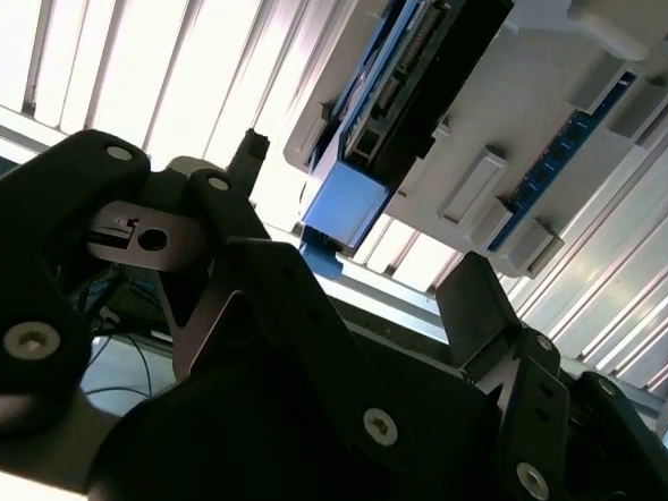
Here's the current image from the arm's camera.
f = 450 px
Operator: Need the camera-distance difference: pixel (618,345) minus pixel (422,181). (Unit: cm)
Robot: Something like 8.1 cm.
Operator: Which is closer to where the photo was taken from, pixel (558,259) or pixel (195,94)?
Robot: Should be pixel (195,94).
Operator: Find the distance between pixel (419,167) and the camera. (Unit: cm)
Robot: Estimated at 30.1 cm.
Operator: From the camera's point of view, which is nearer: pixel (563,92) or pixel (115,288)?
Robot: Pixel (563,92) is in front.
Operator: Find the real distance, not the image one, between pixel (563,92) and pixel (115,288). (Unit: cm)
Robot: About 114.4 cm, straight-line.
Operator: Checking: how far is pixel (422,181) from pixel (618,345)? (Unit: cm)
Robot: approx 24.3 cm
